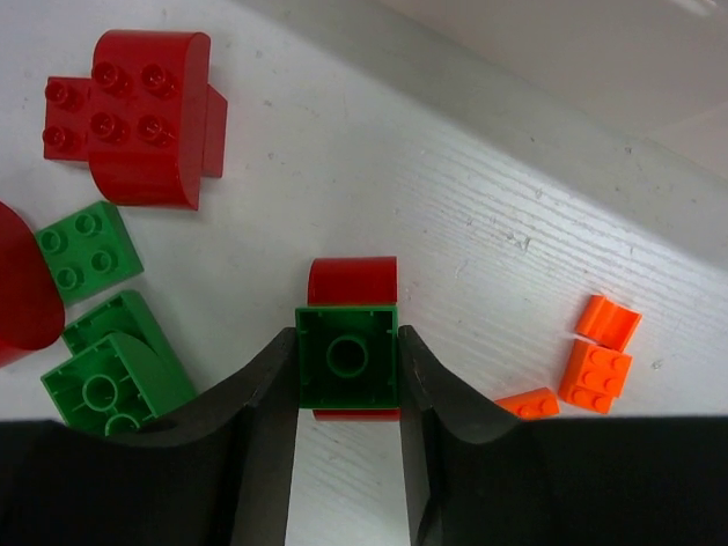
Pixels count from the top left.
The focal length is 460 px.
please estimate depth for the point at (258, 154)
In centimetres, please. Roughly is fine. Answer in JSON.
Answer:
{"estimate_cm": 18}
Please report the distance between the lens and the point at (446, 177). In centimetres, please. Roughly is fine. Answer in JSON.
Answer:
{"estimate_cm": 18}
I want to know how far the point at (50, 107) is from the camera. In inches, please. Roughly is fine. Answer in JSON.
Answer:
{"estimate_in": 7}
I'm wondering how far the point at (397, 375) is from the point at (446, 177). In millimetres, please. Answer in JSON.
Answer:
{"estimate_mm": 81}
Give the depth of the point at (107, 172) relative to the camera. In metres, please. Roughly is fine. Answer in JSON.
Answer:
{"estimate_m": 0.15}
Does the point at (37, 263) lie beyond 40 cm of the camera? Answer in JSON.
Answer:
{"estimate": false}
